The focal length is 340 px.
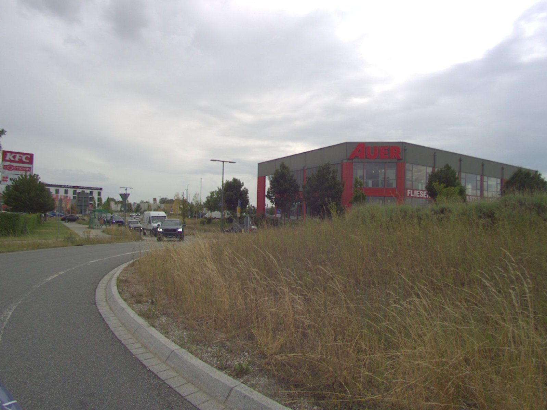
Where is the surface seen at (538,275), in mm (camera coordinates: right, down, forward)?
(3680, 953, 4998)

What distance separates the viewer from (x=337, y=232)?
10261 millimetres

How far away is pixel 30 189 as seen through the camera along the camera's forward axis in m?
40.7

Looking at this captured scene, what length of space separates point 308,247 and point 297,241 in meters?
0.36

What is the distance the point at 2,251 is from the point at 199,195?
2360 inches

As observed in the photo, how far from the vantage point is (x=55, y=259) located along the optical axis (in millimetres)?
11759

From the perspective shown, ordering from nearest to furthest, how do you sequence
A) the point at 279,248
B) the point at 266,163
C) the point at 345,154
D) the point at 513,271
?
the point at 513,271
the point at 279,248
the point at 345,154
the point at 266,163

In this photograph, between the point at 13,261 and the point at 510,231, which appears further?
the point at 13,261

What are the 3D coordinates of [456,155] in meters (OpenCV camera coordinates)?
(27.66, -7.31, 53.55)

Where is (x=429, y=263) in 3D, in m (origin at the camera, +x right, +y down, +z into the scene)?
(2.62, 0.96, 5.91)

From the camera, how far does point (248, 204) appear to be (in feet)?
188

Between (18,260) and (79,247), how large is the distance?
20.4ft

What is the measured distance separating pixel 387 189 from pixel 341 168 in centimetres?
663

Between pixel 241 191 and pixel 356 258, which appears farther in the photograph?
pixel 241 191

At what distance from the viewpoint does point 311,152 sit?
53068 millimetres

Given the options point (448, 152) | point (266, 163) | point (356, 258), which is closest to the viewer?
point (356, 258)

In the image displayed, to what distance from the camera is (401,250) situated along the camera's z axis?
638 centimetres

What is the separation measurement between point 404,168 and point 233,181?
26871 millimetres

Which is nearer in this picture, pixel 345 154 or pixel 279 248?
pixel 279 248

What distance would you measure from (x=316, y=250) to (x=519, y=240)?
11.3 ft

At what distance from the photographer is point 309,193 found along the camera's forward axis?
40.5m

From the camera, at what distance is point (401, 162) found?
153ft

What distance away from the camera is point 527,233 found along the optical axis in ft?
22.2
